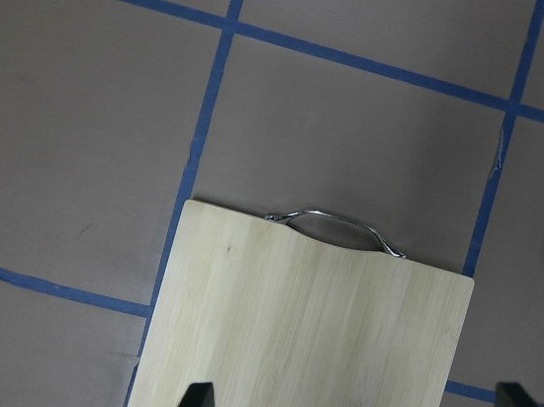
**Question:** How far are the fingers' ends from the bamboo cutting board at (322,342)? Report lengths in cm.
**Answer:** 21.1 cm

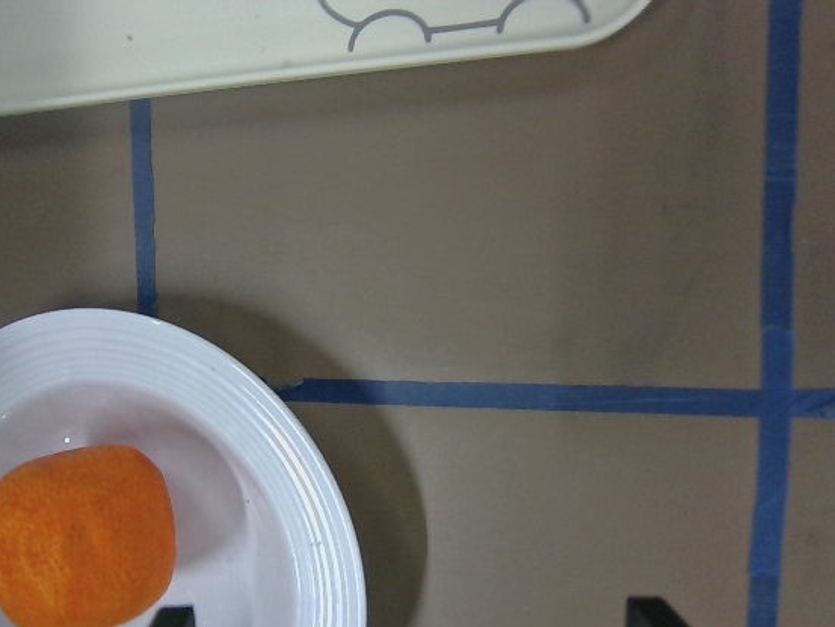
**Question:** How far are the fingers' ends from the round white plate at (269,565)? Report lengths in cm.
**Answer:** 13.8 cm

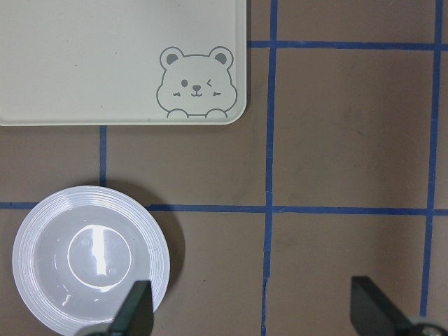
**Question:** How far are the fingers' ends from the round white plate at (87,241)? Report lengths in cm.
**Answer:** 38.5 cm

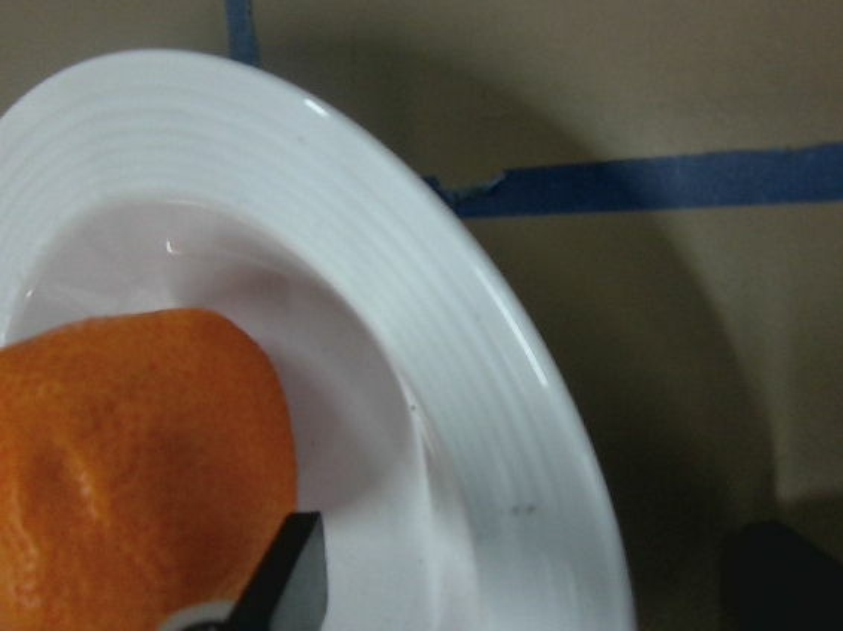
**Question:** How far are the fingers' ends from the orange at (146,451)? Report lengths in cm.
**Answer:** 8.4 cm

